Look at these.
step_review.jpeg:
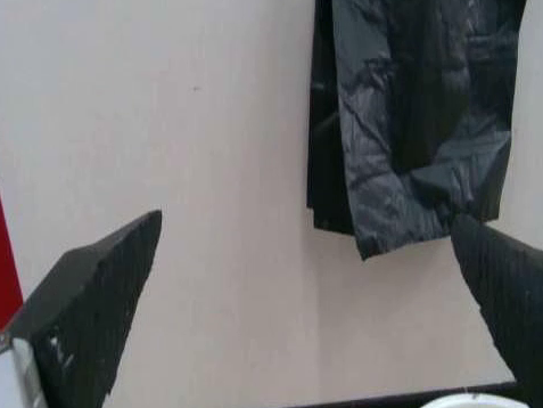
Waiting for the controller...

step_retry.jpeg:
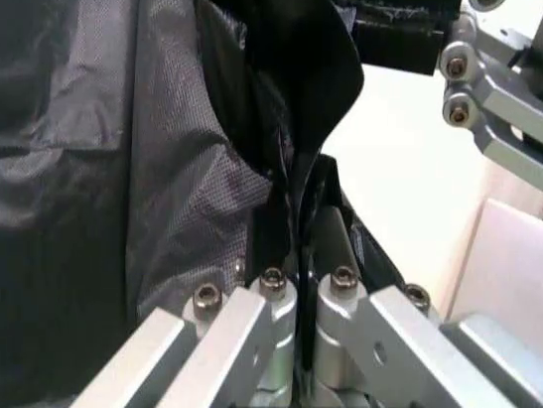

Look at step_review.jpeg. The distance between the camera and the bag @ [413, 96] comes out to 18.1 in.
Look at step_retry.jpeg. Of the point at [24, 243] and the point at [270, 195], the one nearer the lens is the point at [270, 195].
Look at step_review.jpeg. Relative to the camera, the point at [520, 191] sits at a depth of 24.0 in.
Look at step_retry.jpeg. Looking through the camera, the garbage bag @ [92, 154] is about 7.0 in away.
